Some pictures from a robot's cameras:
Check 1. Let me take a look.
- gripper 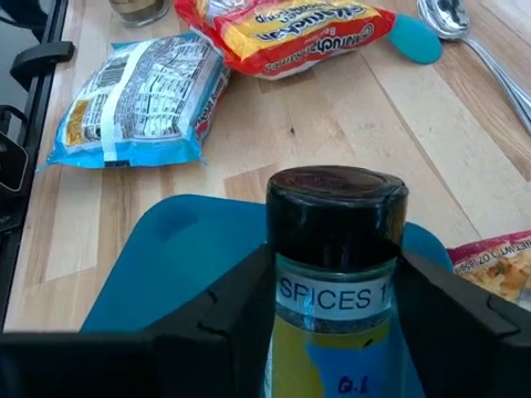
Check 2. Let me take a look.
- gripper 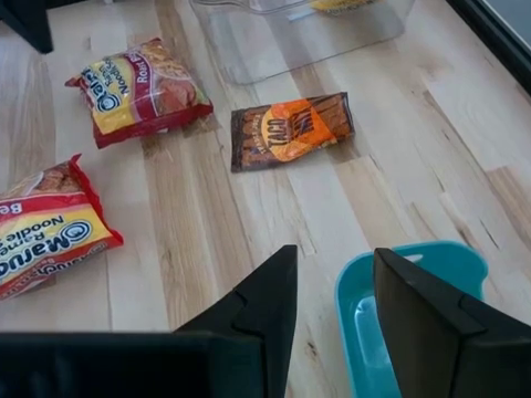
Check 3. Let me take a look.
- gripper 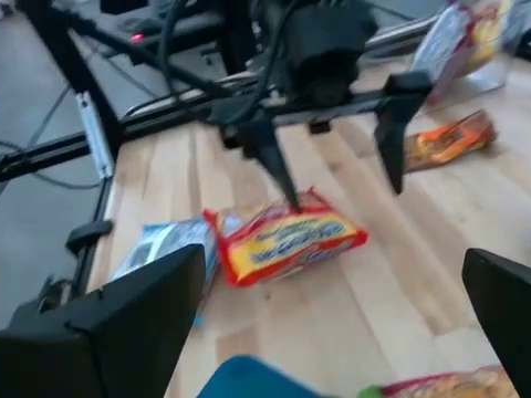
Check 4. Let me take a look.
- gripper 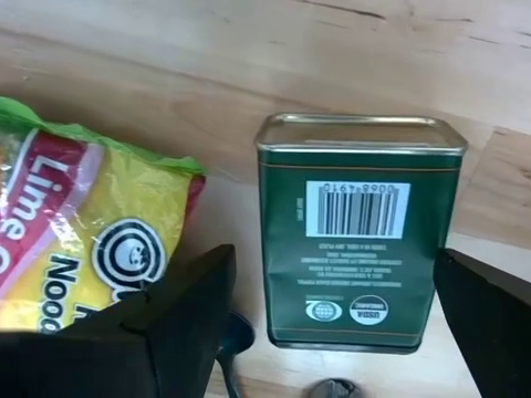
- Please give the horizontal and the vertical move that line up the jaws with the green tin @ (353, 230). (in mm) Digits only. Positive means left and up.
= (-5, 8)
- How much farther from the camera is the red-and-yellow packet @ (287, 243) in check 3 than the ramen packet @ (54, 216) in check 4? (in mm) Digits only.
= 221
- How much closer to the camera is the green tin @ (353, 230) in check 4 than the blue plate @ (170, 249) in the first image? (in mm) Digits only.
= 105
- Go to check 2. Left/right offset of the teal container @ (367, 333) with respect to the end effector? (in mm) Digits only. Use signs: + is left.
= -38
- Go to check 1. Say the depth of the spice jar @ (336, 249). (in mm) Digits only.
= 90
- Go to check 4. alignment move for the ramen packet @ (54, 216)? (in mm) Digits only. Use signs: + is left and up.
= (90, 11)
